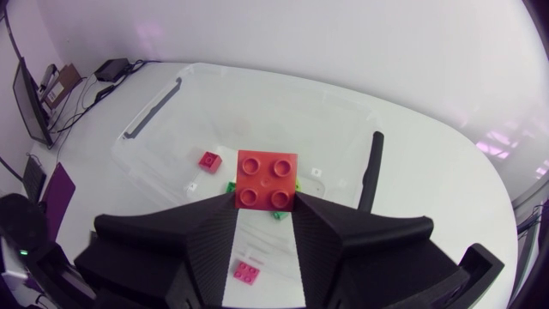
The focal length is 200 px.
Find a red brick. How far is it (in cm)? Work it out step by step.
Position in the image: (267, 179)
Opposite edges: (236, 179), (295, 183)
Apparent size = √((295 − 236)² + (183 − 179)²) = 59 px
True size ≈ 3.1 cm
Depth = focal length × true size ÷ apparent size = 200 × 3.1 ÷ 59 = 10.5 cm
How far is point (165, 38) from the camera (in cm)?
56.5
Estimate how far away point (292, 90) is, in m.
0.226
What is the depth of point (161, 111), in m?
0.251
